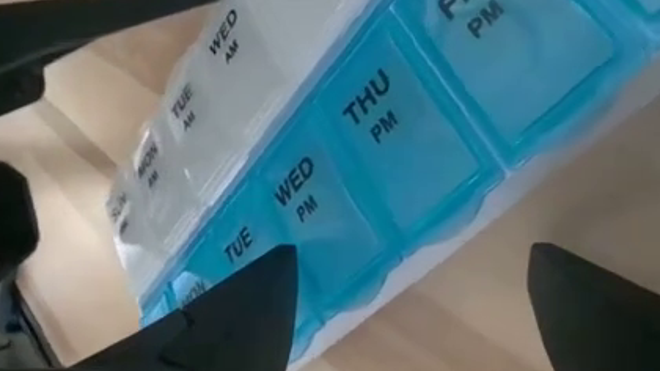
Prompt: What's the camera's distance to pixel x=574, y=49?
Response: approximately 8.0 cm

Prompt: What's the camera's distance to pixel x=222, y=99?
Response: approximately 14.4 cm

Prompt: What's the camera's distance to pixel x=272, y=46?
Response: approximately 12.9 cm

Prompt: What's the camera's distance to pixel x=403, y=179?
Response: approximately 10.5 cm

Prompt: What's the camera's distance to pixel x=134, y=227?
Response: approximately 18.1 cm

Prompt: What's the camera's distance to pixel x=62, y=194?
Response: approximately 30.8 cm

